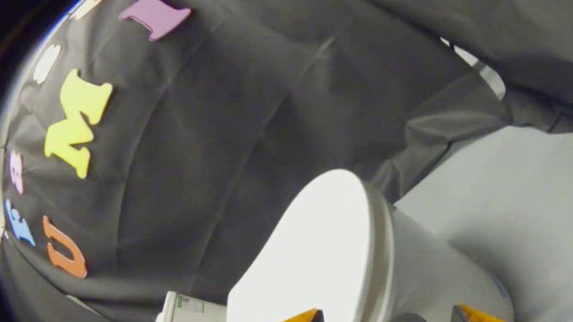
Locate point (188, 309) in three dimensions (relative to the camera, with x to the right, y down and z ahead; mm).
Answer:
(-278, 371, 522)

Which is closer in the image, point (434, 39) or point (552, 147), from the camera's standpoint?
point (552, 147)

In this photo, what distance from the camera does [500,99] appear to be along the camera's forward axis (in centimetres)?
63.9

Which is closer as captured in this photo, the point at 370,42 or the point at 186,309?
the point at 186,309

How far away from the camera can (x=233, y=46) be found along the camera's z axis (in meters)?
0.86

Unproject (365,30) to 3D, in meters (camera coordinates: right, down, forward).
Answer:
(0.202, -0.504, 0.762)

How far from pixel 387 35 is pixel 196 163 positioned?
2.667 feet

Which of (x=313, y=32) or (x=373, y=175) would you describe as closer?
(x=313, y=32)

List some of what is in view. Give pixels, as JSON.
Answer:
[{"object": "white toilet", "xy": [431, 277]}]

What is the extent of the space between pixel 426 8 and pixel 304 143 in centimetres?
68.0

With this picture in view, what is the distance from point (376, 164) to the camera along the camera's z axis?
1.05 meters

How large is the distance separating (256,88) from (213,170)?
36.2 centimetres

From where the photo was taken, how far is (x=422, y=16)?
0.55 m

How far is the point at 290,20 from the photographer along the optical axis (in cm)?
80.4

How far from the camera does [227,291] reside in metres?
1.16

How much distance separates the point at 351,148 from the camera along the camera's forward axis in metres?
1.01

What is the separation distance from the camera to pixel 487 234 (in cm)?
47.0

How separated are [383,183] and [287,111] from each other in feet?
1.68
